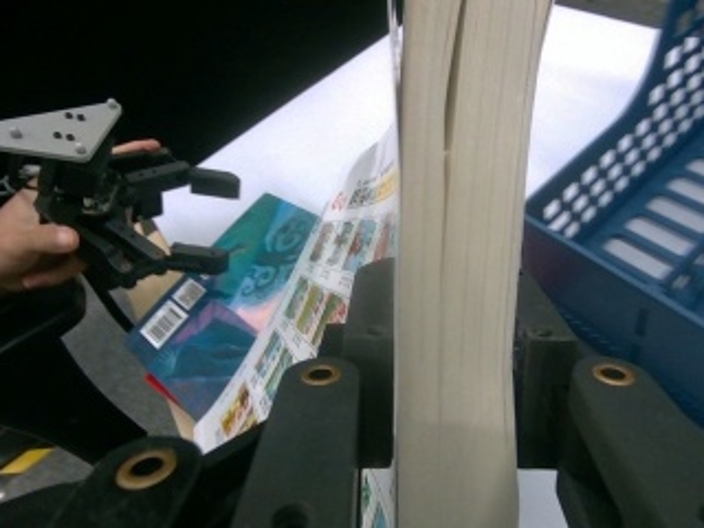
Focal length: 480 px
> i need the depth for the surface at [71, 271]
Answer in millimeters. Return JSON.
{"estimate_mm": 376}
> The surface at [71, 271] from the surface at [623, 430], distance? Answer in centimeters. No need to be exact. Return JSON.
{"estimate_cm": 40}
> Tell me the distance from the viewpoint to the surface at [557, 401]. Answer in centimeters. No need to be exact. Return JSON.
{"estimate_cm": 8}
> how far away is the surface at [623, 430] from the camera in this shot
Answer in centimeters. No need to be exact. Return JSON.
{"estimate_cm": 6}
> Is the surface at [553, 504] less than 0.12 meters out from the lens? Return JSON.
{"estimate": false}
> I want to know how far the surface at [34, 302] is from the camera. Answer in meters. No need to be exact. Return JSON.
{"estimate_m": 0.42}
